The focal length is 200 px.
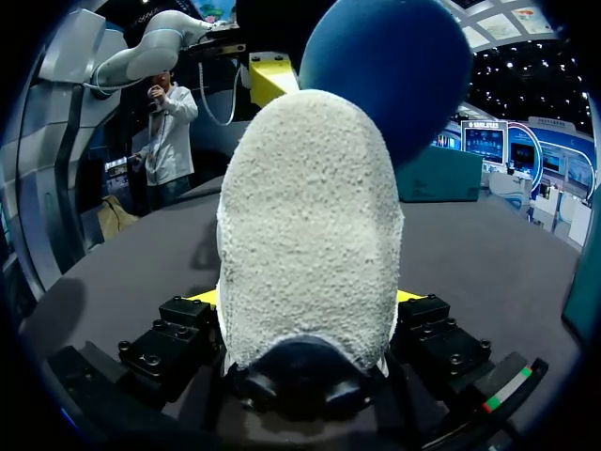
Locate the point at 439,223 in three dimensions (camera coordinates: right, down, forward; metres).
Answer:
(0.237, 0.012, 0.297)

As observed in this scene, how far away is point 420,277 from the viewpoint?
0.167 metres

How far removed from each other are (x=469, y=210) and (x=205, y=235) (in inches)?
21.48

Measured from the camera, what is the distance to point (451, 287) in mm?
144

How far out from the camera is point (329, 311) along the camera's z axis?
0.160 ft

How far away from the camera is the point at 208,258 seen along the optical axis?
209mm

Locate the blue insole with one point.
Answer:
(386, 75)

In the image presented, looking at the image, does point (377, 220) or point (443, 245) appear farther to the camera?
point (443, 245)

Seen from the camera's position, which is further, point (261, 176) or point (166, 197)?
point (166, 197)

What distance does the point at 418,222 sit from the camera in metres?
0.306

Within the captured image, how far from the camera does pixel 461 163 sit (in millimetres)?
389

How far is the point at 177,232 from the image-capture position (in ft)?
0.908

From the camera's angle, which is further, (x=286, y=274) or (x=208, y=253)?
(x=208, y=253)

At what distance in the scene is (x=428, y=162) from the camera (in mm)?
384

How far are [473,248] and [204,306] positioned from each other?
1.013 ft

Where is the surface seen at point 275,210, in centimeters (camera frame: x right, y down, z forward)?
(-0.8, -0.1, 5.3)

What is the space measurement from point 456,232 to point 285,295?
1.067 ft

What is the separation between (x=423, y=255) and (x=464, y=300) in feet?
0.286
